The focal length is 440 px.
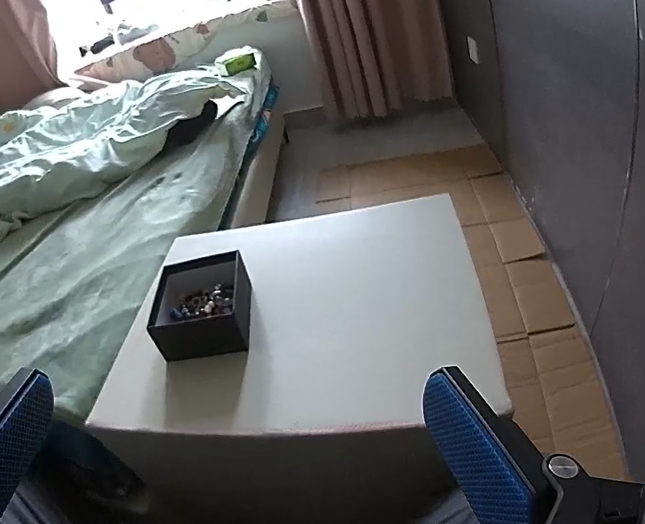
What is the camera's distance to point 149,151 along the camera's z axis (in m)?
0.970

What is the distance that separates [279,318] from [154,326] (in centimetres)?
14.0

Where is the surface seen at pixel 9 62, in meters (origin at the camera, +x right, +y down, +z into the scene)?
(-1.546, -1.030, 1.669)

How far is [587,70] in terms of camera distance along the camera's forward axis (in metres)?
0.658

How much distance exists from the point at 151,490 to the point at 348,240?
431mm

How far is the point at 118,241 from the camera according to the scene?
2.374 feet

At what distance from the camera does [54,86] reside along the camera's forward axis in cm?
173.7

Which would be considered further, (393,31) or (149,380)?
(393,31)

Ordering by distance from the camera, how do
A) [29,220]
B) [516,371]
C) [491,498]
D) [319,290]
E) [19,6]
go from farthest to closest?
[19,6] > [29,220] > [516,371] > [319,290] > [491,498]

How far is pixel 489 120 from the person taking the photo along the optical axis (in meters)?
1.444

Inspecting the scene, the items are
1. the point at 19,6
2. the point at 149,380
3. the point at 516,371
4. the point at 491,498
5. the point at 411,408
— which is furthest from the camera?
the point at 19,6

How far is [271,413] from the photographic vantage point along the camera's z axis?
0.395 meters

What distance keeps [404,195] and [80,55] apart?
212.3cm

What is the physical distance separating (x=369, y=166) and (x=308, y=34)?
61.1 cm

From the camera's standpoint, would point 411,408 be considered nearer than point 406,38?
Yes

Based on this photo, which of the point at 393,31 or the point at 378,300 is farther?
the point at 393,31

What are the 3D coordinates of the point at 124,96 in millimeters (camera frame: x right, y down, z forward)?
(-669, -579, 1349)

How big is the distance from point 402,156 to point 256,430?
1419mm

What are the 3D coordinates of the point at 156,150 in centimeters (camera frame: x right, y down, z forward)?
(-38.9, -26.7, 97.7)

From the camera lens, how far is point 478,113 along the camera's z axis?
157.2 cm

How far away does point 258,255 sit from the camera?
600 millimetres

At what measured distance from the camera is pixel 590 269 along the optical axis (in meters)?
0.820

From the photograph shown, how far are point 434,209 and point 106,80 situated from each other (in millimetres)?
1931
